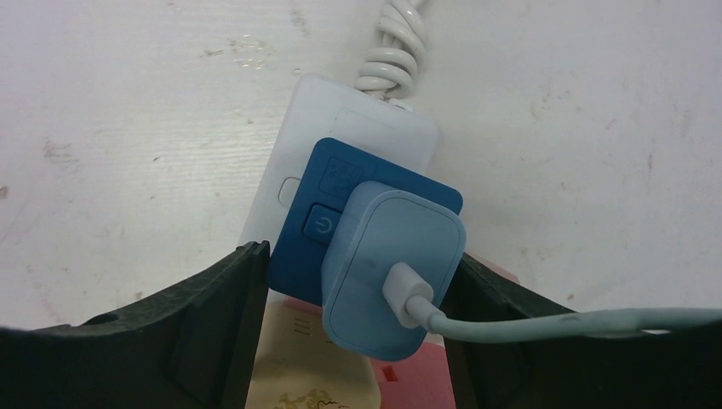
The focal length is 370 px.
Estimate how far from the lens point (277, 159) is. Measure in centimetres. around 18 centimetres
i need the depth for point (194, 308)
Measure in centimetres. around 8 centimetres
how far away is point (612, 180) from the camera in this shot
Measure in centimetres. around 24 centimetres
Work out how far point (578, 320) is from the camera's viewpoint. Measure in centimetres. around 7 centimetres
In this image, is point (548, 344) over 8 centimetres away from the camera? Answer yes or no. no
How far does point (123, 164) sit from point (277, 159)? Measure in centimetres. around 10 centimetres
